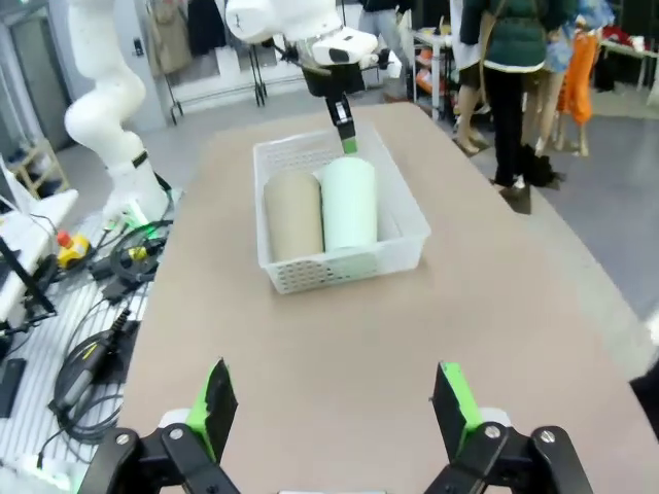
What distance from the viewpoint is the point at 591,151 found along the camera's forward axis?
93.13 inches

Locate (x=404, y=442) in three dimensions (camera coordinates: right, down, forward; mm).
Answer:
(69, 174, 325)

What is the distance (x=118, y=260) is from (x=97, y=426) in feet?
1.314

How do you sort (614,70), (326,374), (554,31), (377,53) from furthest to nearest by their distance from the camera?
(614,70) → (554,31) → (377,53) → (326,374)

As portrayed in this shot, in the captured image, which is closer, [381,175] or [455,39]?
[381,175]

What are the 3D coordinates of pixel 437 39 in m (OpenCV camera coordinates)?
(0.808, -1.703, 2.434)

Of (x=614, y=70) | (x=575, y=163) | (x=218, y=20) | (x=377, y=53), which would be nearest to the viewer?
(x=377, y=53)

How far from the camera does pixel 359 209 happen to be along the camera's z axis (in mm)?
490

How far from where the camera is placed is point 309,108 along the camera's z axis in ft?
10.900

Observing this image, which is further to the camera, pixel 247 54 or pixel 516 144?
pixel 247 54

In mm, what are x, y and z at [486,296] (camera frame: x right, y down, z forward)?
(197, 45, 446)

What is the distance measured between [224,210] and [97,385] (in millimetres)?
410

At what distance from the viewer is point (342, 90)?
20.24 inches

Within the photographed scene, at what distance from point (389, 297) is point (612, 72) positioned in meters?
5.099

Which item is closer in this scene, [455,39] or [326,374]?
[326,374]

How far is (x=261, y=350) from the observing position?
1.405 ft

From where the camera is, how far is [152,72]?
119.64 inches

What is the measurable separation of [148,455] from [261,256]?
0.361 m

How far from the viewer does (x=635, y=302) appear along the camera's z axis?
133.8 cm

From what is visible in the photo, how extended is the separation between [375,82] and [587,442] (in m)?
3.859

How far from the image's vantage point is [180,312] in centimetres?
48.6

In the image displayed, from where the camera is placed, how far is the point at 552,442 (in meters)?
0.079

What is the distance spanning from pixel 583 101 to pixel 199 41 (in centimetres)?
344.6
